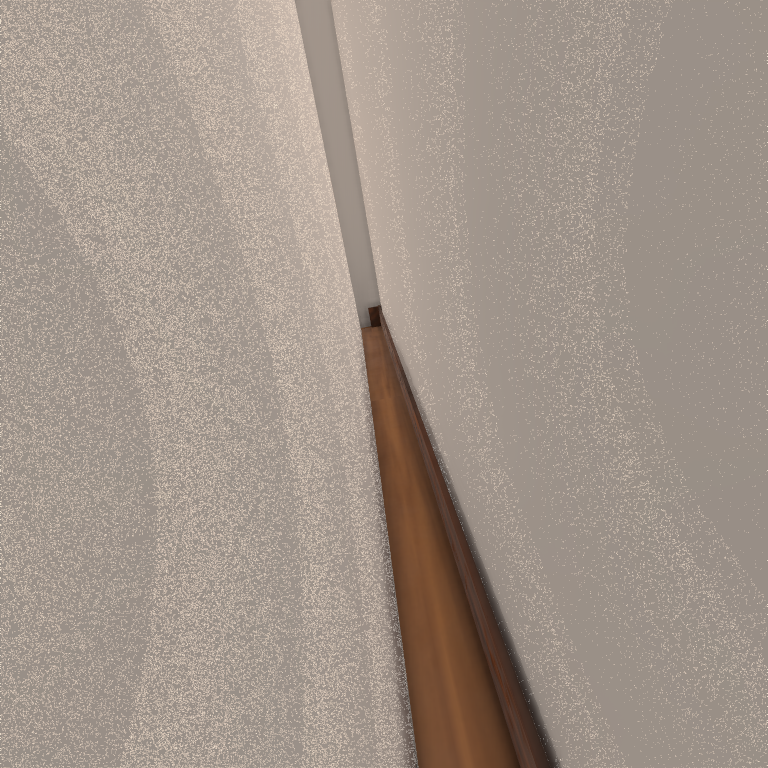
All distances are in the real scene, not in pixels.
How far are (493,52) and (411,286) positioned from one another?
0.363m

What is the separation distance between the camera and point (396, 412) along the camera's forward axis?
0.866 metres

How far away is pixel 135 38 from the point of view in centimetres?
6.3

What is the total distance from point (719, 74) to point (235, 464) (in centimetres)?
12.5

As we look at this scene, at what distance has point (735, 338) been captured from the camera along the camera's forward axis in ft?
0.237

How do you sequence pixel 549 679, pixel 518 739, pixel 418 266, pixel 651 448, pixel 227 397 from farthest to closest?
pixel 418 266 → pixel 518 739 → pixel 549 679 → pixel 651 448 → pixel 227 397

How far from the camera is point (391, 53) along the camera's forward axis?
34.7 centimetres

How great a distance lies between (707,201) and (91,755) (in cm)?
12.9

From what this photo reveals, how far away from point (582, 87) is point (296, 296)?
5.26 inches

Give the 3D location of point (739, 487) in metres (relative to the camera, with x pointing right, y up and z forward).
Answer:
(0.082, -0.024, 0.077)

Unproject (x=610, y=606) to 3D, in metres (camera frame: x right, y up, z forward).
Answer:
(0.094, -0.092, 0.139)

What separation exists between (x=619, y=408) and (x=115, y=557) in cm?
13.2

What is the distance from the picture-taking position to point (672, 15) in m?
0.072

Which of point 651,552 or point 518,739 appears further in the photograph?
point 518,739

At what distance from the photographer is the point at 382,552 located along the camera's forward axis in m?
0.399

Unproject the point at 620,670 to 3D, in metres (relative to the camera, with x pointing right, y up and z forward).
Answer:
(0.099, -0.120, 0.141)

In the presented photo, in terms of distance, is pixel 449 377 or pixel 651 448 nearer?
pixel 651 448

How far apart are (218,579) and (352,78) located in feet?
3.580

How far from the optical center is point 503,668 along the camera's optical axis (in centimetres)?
30.3

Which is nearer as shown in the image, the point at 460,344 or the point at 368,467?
the point at 460,344

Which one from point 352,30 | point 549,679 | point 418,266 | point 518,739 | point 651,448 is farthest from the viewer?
point 352,30

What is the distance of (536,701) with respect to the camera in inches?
10.64

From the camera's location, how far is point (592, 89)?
0.320 ft
